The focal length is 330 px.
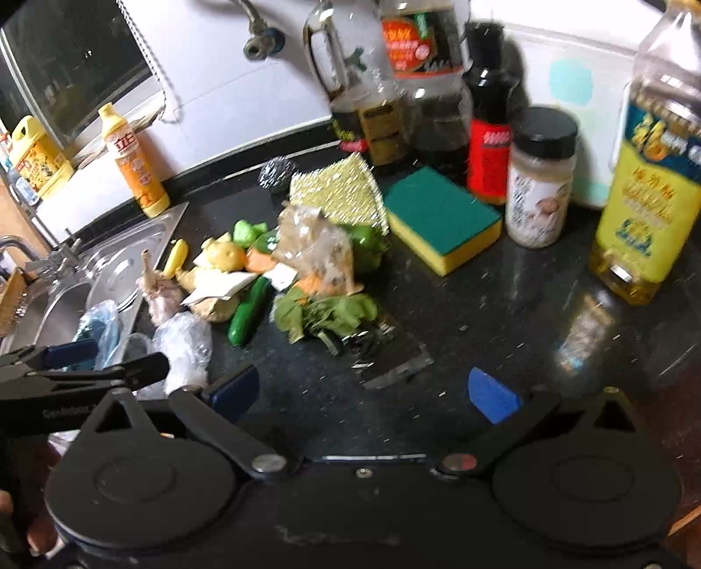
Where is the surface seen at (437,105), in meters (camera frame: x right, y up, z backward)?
(0.072, 0.182, -0.277)

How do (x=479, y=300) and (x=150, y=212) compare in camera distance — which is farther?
(x=150, y=212)

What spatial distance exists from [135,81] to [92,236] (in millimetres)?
395

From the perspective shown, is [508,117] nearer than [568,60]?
No

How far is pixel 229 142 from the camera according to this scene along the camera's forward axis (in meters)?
0.483

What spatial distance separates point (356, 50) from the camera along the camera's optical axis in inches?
11.84

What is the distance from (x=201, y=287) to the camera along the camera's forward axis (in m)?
0.316

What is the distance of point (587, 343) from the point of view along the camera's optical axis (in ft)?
0.679

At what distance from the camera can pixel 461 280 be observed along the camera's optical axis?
0.893ft

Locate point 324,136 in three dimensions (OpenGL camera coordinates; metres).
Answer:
(-0.062, 0.246, -0.475)

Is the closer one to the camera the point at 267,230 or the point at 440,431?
the point at 440,431

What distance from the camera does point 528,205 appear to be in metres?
0.237

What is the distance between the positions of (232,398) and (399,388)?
6.00 inches

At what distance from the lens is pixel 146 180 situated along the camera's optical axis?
0.467m

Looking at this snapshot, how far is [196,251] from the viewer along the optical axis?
41.0 centimetres

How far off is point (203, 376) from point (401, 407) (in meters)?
0.165

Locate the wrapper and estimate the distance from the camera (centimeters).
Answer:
[317,250], 25.6 centimeters

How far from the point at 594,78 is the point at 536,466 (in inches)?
10.27
